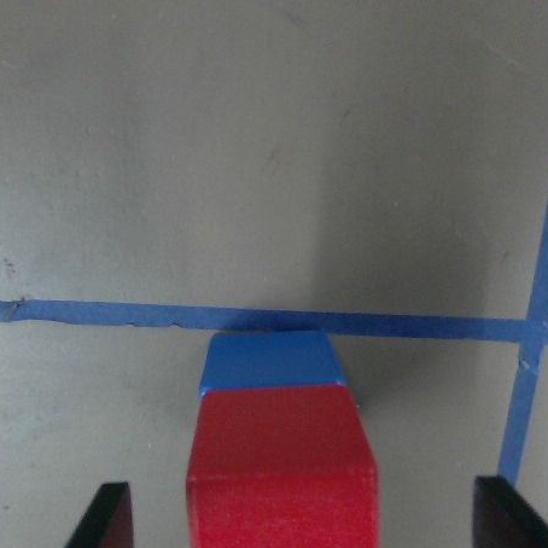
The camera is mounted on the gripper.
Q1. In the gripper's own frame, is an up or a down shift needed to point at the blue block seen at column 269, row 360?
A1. Up

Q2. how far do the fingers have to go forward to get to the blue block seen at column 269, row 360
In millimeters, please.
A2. Approximately 49 mm

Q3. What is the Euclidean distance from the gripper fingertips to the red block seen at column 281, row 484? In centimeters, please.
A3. Approximately 2.0 cm

